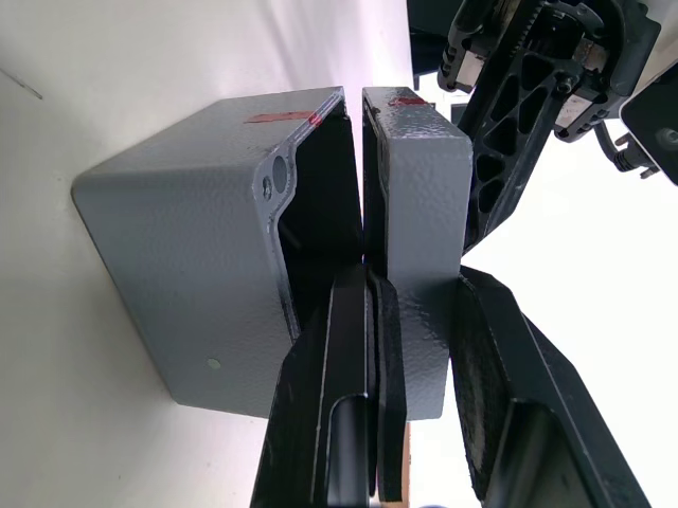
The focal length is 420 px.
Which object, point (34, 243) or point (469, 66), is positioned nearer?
point (34, 243)

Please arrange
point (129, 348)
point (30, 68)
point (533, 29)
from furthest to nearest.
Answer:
point (533, 29) > point (129, 348) > point (30, 68)

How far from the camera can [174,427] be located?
0.11 meters

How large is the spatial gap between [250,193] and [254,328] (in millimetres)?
32

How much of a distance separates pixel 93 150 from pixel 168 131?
0.068 ft

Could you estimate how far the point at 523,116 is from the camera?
122mm

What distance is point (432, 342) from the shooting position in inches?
3.60

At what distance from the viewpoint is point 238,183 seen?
0.07 metres

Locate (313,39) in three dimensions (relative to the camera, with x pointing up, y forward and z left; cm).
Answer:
(11.3, 22.2, 1.5)

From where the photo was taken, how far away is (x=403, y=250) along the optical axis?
0.271 feet

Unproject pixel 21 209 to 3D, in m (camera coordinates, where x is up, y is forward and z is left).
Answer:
(0.007, 0.069, 0.053)

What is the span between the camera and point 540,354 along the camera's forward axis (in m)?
0.06

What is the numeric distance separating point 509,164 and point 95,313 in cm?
11.1

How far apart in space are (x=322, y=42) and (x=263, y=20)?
0.09 meters

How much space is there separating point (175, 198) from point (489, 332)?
5.8 cm

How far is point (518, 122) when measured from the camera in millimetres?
121

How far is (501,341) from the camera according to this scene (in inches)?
2.55

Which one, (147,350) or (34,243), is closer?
(34,243)

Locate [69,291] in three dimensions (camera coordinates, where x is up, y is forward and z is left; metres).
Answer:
(-0.008, 0.078, 0.051)

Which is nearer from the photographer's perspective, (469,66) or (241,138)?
(241,138)

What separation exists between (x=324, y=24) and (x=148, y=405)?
22.5cm

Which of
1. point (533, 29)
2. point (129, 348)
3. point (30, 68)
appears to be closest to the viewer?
point (30, 68)

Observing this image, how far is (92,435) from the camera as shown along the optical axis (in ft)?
0.28
